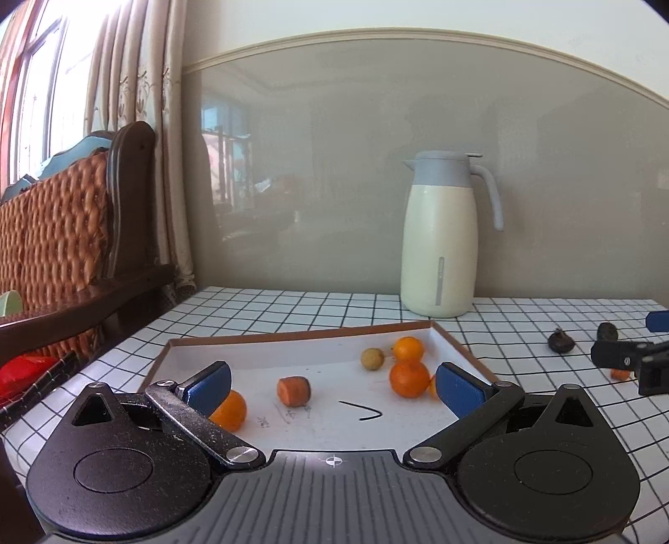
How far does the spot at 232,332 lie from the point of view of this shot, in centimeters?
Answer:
47.3
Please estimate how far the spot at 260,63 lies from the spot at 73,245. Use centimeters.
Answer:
58.5
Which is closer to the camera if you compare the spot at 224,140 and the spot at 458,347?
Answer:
spot at 458,347
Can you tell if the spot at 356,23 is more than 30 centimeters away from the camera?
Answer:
yes
